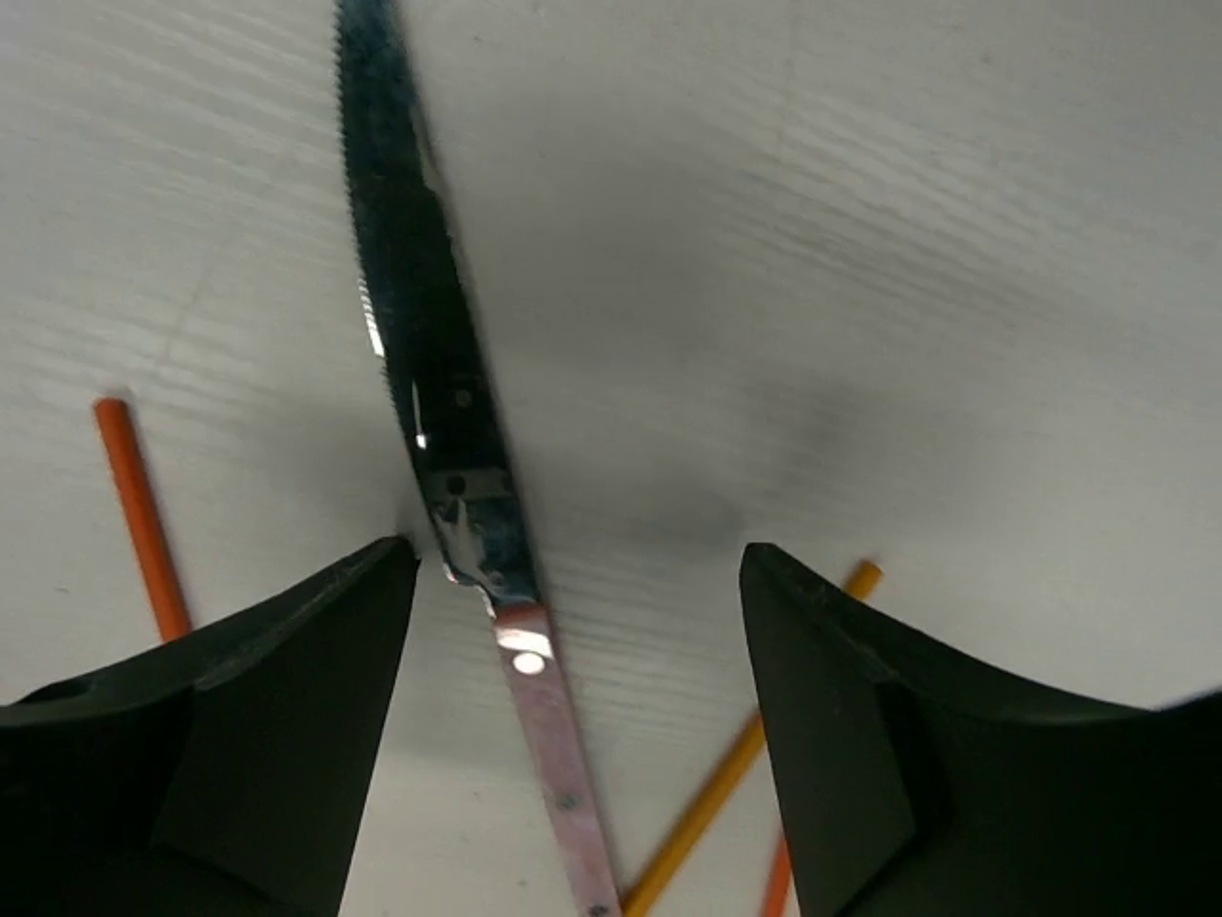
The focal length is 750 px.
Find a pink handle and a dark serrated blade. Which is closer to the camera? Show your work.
Pink handle: pixel (558, 774), depth ≈ 18.4 cm
Dark serrated blade: pixel (411, 325), depth ≈ 12.9 cm
Depths: 12.9 < 18.4
Answer: dark serrated blade
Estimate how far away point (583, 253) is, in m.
0.126
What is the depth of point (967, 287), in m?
0.134
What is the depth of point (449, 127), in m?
0.115
